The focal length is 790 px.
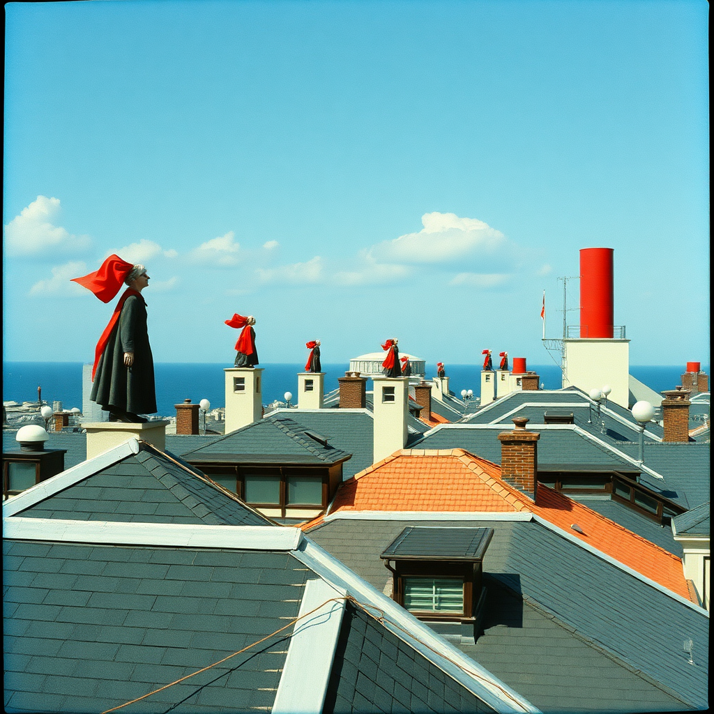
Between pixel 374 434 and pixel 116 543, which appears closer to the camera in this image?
pixel 116 543

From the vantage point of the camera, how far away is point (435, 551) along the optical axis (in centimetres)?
1284

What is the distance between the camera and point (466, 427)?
2908 cm

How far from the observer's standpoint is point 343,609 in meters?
6.27

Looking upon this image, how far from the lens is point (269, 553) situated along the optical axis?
21.6 feet

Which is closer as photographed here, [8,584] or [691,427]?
[8,584]

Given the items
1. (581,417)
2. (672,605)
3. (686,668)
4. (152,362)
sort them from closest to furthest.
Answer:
(152,362) < (686,668) < (672,605) < (581,417)

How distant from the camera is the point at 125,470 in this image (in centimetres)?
765

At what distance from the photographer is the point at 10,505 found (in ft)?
23.8

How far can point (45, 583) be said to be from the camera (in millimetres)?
6512

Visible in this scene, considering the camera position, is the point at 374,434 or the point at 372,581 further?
the point at 374,434

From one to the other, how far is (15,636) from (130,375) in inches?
116

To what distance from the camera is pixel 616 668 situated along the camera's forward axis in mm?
12102

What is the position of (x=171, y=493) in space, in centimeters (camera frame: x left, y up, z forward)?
(173, -127, 738)

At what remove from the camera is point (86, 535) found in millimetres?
6820

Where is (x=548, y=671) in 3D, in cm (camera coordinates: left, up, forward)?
(-292, -481, 1206)

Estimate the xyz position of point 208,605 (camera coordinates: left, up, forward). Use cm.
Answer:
(116, -195, 618)

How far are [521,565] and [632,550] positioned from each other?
624 cm

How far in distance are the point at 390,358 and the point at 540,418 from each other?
36.4 ft

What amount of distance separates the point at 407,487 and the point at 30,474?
9.13 metres

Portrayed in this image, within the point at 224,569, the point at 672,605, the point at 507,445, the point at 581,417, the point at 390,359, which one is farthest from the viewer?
the point at 581,417

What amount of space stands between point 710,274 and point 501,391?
236 ft

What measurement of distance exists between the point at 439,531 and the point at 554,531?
447 centimetres
